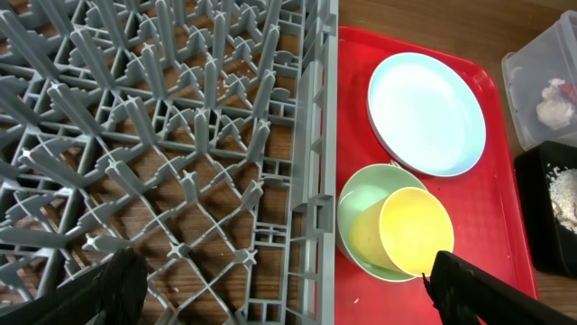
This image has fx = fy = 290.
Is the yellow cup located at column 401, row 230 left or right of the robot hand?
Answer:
From what I can see, right.
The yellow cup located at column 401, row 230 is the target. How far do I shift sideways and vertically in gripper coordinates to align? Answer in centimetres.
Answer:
Move the gripper 12.0 centimetres right and 12.8 centimetres down.
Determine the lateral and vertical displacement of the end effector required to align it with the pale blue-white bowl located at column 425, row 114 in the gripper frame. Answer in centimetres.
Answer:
It's 19.3 centimetres right and 4.7 centimetres down.
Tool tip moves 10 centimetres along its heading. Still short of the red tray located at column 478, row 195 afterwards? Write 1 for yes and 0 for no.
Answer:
1
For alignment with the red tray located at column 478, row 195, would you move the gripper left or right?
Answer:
I'm going with right.
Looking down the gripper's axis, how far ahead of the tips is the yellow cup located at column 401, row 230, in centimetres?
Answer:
17.6 centimetres along the approach axis.
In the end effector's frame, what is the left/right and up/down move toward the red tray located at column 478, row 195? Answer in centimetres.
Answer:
To line the gripper up with the red tray located at column 478, row 195 in its own frame, it should move 25.8 centimetres right and 14.1 centimetres down.
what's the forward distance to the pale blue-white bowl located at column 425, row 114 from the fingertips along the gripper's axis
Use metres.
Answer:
Approx. 0.330 metres.
